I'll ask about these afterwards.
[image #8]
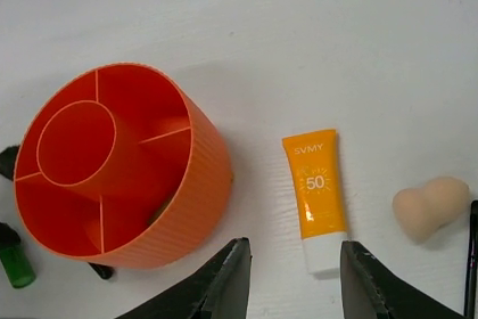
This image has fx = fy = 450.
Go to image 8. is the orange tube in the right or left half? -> right
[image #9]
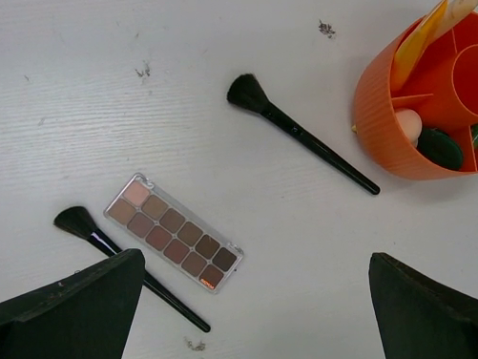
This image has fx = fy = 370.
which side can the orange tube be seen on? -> right
